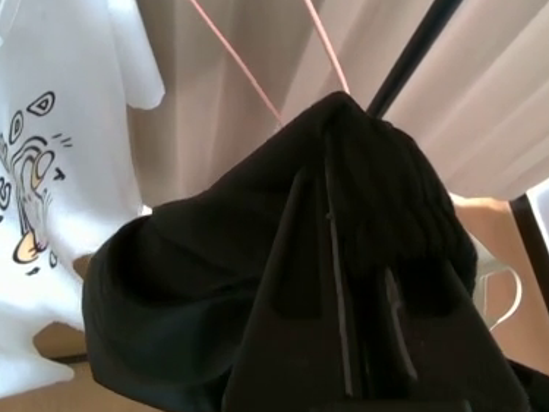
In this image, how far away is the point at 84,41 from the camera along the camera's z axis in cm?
52.7

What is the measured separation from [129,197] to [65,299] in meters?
0.254

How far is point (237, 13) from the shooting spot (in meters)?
0.695

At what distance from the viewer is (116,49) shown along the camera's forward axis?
0.608 metres

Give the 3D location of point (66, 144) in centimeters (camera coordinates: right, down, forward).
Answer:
(-26.1, -7.9, 62.6)

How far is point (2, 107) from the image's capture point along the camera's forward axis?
455 mm

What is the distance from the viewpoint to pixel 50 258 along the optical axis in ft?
2.033

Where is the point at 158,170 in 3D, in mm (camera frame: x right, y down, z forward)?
(-250, -79, 1078)

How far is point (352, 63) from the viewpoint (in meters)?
0.891

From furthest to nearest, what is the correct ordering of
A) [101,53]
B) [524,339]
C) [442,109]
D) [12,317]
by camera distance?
[524,339]
[442,109]
[12,317]
[101,53]

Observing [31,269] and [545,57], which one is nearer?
[31,269]

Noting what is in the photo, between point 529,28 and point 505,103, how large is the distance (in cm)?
28.2

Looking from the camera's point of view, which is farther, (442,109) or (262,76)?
(442,109)

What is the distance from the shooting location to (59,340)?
1218 millimetres

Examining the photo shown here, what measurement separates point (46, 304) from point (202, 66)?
1.408 feet

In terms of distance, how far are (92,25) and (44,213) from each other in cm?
28.7

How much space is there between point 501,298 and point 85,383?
3.436ft

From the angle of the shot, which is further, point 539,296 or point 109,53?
point 539,296

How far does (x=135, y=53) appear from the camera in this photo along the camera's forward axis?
0.631 m

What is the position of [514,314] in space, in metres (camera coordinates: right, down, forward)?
(0.796, 0.358, 1.532)

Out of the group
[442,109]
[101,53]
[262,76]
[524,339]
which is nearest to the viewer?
[101,53]

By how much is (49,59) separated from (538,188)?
1585 mm

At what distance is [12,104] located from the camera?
0.473m
